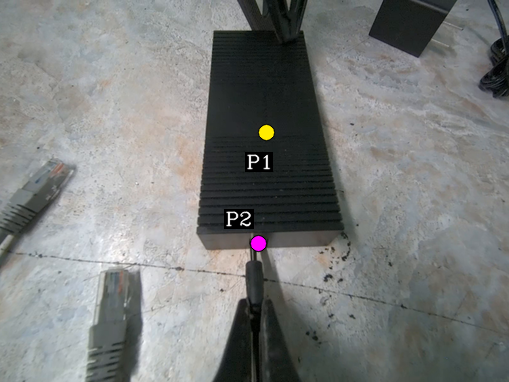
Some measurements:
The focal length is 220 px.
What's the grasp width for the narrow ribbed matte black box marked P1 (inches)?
Around 2.6 inches across.
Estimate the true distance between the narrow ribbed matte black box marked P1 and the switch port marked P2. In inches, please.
It's about 2.2 inches.
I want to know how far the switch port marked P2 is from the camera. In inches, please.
That's 4.2 inches.
